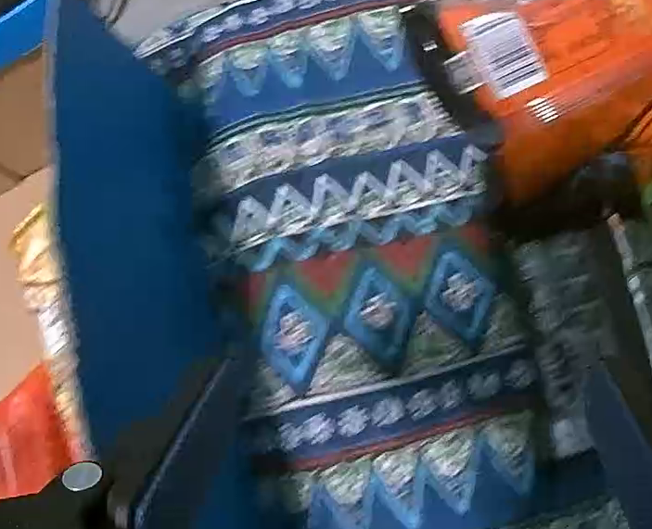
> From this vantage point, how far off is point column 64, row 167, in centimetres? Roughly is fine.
17 cm
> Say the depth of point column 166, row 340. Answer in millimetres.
205 mm
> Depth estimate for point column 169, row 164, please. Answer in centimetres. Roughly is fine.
25 cm
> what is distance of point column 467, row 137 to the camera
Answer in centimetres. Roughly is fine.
26 cm
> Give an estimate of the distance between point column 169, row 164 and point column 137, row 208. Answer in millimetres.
46 mm
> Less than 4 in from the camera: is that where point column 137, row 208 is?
no
